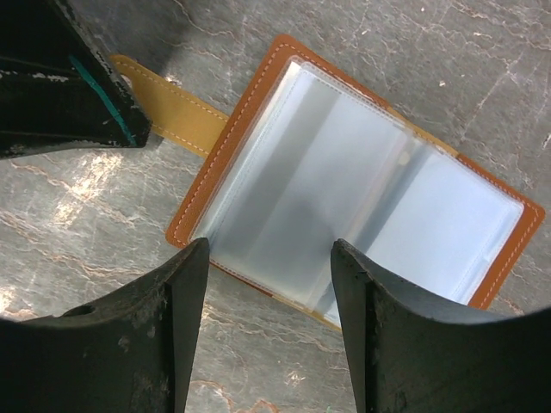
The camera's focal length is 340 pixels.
The remaining forward travel before the fingers are even with the card holder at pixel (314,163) is 1.1 inches.
The side offset from the fingertips to the card holder works out to 0.8 inches right.
